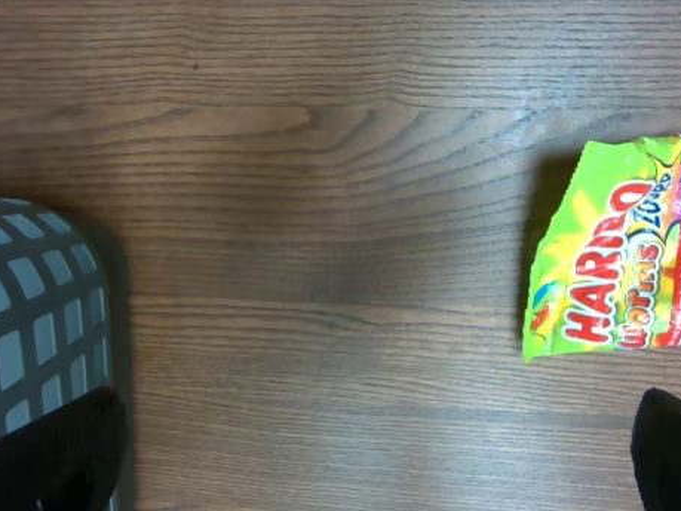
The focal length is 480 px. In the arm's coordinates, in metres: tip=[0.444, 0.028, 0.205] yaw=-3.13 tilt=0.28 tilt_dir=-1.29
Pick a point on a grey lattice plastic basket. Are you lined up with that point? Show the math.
Grey lattice plastic basket: pixel (3, 287)
Where the gripper would land: (396, 238)
Error right in the image: about -0.164 m
Error up in the image: about -0.006 m
Image right, in the arm's axes = (cos(yaw), sin(yaw)) = (cos(-3.13), sin(-3.13)) = (-1.000, -0.012)
Image up, in the arm's axes = (-sin(yaw), cos(yaw)) = (0.012, -1.000)
Move = error right * image right + error up * image up = -0.164 * (-1.000, -0.012) + (-0.006) * (0.012, -1.000) = (0.164, 0.008) m
Goal = tip + move = (0.444, 0.028) + (0.164, 0.008) = (0.608, 0.036) m
Length of the move = sqrt(0.164^2 + 0.008^2) = 0.164 m
Lined up (within 0.02 m)? 0.164 >= 0.02, so no
